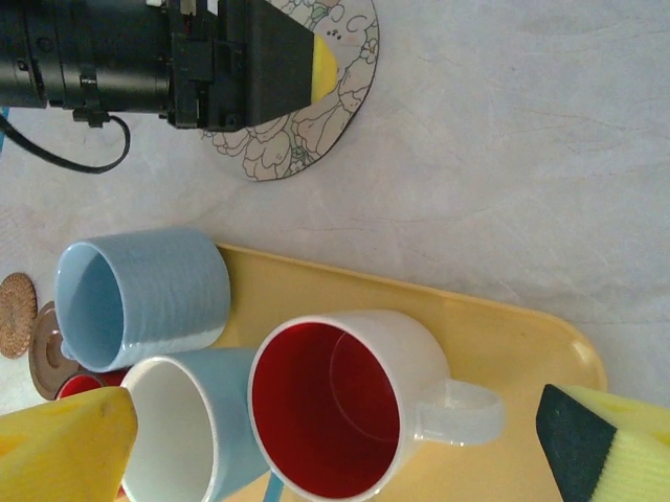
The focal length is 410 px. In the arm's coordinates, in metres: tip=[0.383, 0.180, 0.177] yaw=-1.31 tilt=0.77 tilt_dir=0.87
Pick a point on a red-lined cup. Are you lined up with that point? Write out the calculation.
Red-lined cup: pixel (352, 387)
Where the gripper would land if lowered straight down: (473, 352)
Error right in the picture ≈ -0.074 m
Error up in the picture ≈ -0.024 m
Picture right, in the arm's axes = (cos(yaw), sin(yaw)) = (cos(-1.31), sin(-1.31)) = (0.258, -0.966)
Picture up, in the arm's axes = (-sin(yaw), cos(yaw)) = (0.966, 0.258)
Move = error right × picture right + error up × picture up = -0.074 × (0.258, -0.966) + (-0.024) × (0.966, 0.258) = (-0.042, 0.065) m
Goal = tip + move = (0.383, 0.180) + (-0.042, 0.065) = (0.341, 0.245) m
Distance to move = √((-0.042)² + 0.065²) = 0.077 m
Lined up (within 0.02 m)? 0.077 ≥ 0.02, so no
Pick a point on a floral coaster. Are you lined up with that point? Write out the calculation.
Floral coaster: pixel (277, 149)
Where the gripper would land if lowered straight down: (473, 352)
Error right in the picture ≈ -0.137 m
Error up in the picture ≈ 0.149 m
Picture right, in the arm's axes = (cos(yaw), sin(yaw)) = (cos(-1.31), sin(-1.31)) = (0.258, -0.966)
Picture up, in the arm's axes = (-sin(yaw), cos(yaw)) = (0.966, 0.258)
Move = error right × picture right + error up × picture up = -0.137 × (0.258, -0.966) + 0.149 × (0.966, 0.258) = (0.109, 0.171) m
Goal = tip + move = (0.383, 0.180) + (0.109, 0.171) = (0.492, 0.351) m
Distance to move = √(0.109² + 0.171²) = 0.203 m
Lined up (within 0.02 m)? 0.203 ≥ 0.02, so no
